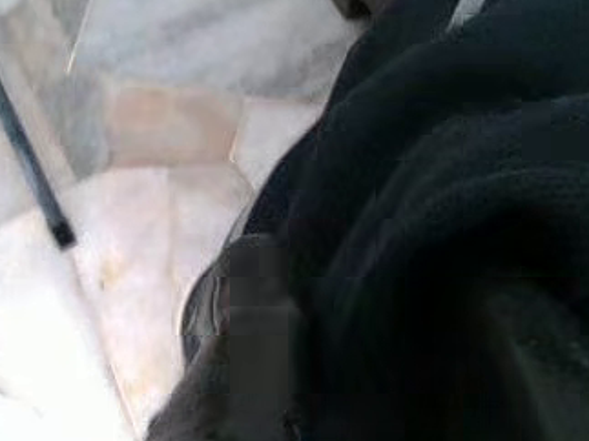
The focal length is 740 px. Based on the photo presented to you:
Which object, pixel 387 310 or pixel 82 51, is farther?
pixel 82 51

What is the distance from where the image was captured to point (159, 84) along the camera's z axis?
101.1 centimetres

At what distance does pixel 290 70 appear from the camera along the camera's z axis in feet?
3.43

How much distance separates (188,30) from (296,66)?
165 mm

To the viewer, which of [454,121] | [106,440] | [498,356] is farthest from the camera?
[106,440]

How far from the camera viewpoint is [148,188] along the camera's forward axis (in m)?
0.93

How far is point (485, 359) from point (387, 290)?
0.55 inches

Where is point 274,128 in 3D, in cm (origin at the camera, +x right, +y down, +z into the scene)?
(-2.6, -12.2, 99.2)

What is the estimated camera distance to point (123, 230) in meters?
0.89

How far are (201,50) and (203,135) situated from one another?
5.89 inches

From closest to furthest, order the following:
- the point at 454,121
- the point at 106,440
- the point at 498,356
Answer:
1. the point at 498,356
2. the point at 454,121
3. the point at 106,440

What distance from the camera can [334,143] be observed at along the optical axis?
0.350 ft

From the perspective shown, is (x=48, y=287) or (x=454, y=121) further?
(x=48, y=287)

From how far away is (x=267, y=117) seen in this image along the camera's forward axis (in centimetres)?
99.9

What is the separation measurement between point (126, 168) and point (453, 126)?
877 mm

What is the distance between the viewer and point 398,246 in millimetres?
79

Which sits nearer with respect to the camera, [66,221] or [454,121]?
[454,121]

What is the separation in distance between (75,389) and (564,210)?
78.2 centimetres

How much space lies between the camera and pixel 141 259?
874mm

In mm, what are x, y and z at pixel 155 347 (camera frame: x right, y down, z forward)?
(-154, 142, 821)

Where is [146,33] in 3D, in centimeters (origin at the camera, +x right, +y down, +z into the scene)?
(-21.0, -26.5, 105.7)

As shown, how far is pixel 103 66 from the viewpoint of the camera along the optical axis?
101.8 centimetres

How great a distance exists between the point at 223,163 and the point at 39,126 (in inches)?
9.58
